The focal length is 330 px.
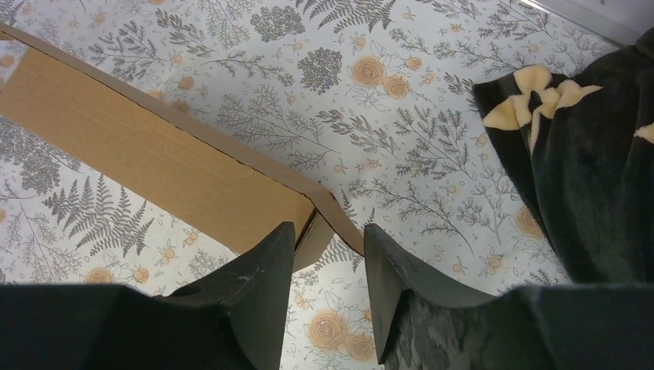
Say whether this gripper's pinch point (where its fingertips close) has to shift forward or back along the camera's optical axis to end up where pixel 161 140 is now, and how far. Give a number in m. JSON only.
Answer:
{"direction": "forward", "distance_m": 0.080}

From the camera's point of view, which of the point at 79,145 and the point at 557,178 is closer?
the point at 79,145

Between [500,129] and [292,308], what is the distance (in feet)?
1.04

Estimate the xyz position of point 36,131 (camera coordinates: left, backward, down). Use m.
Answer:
(0.217, -0.244, -0.043)

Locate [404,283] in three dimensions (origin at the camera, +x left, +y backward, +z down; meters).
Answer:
(-0.018, -0.081, 0.023)

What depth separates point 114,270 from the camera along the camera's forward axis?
41.2 cm

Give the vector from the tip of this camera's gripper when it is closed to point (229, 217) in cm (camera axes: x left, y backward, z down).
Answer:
(6.6, -7.1, 0.1)

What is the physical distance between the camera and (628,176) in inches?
10.62

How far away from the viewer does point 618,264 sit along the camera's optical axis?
286mm

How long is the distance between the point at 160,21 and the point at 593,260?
58.8 cm

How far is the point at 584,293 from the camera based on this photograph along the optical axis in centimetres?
3.3

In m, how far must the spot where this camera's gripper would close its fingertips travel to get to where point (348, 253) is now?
0.25

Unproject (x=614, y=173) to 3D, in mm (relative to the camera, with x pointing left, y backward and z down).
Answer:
(-242, -280, -13)

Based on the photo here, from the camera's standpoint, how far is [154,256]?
0.41 meters

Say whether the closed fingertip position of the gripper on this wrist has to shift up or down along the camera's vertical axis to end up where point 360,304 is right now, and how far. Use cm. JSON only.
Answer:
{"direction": "down", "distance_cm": 11.3}

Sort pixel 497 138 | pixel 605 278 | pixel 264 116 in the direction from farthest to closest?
pixel 264 116, pixel 497 138, pixel 605 278

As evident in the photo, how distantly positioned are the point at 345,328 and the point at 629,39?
47.9cm

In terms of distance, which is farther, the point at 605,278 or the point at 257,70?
the point at 257,70

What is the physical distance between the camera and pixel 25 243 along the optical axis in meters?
0.43

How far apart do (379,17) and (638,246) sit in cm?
36.3

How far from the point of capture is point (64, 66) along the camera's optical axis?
24.4cm

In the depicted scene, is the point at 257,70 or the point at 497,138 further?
the point at 257,70

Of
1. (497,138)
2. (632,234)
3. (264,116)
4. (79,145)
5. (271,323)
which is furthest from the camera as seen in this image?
(264,116)

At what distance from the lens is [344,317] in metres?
0.38

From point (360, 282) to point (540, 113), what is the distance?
0.27 metres

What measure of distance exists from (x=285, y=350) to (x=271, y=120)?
275 mm

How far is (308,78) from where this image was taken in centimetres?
42.4
